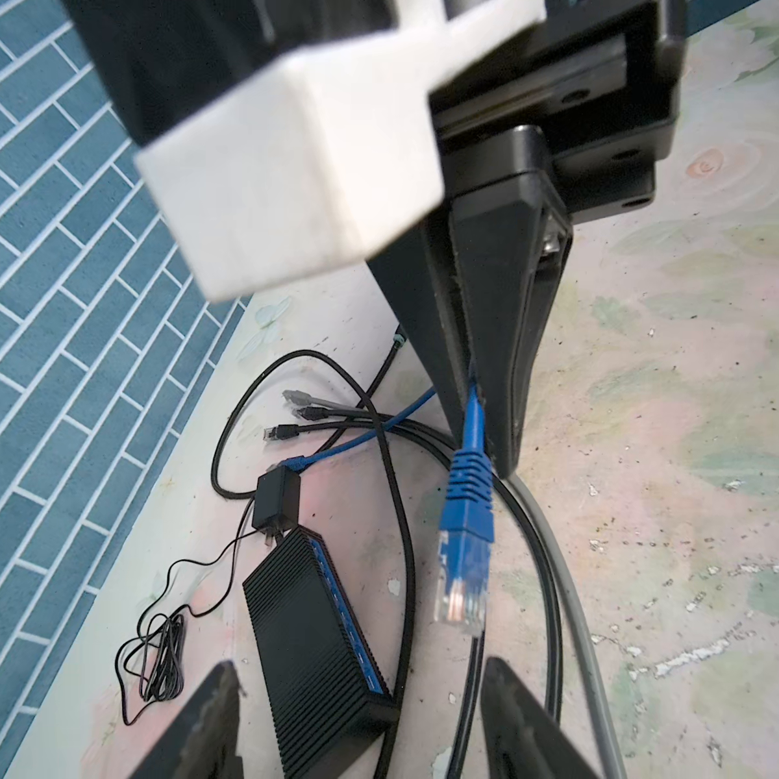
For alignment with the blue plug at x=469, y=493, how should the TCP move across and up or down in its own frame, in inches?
1.2 inches to the right / 0.8 inches up
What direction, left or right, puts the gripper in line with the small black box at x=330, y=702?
left
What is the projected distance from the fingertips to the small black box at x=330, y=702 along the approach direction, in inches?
3.7 inches
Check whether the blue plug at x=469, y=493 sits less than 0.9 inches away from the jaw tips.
no
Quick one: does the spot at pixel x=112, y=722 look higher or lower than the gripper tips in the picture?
lower
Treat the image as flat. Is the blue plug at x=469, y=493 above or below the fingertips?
above
